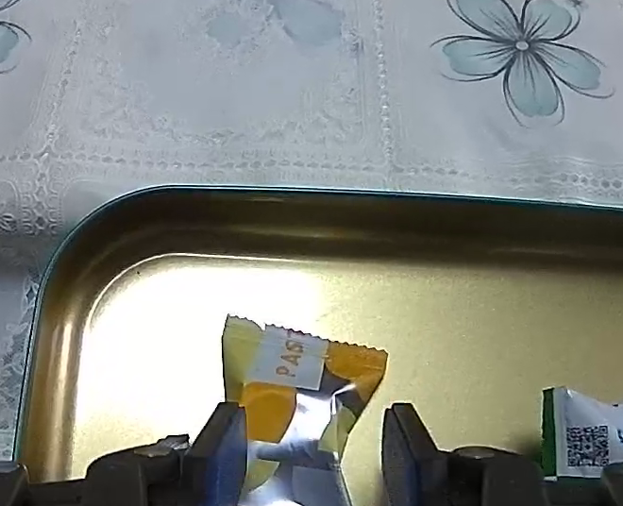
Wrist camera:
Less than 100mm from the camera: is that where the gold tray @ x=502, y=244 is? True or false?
False
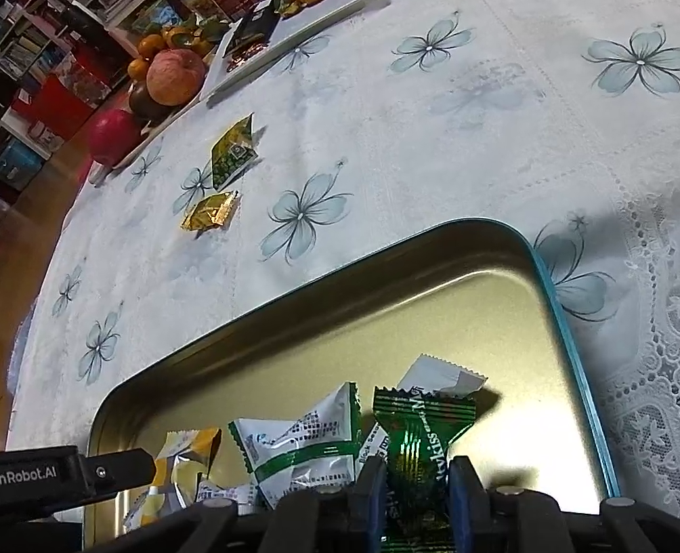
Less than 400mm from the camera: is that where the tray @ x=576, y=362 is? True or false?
True
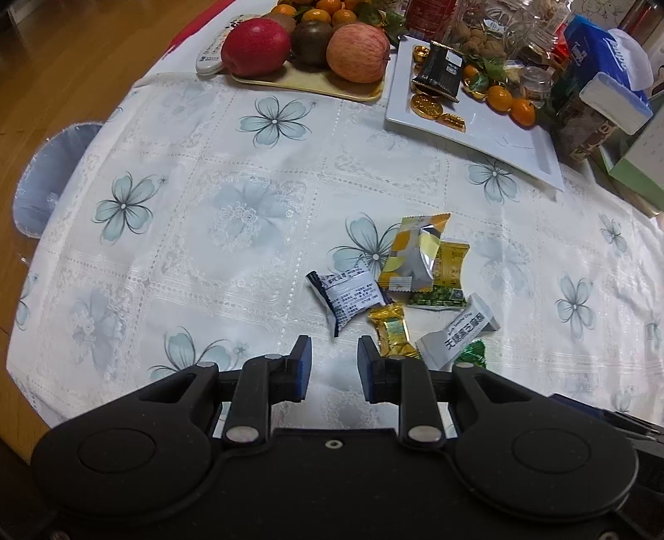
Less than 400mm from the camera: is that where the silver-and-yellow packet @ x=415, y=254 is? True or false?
True
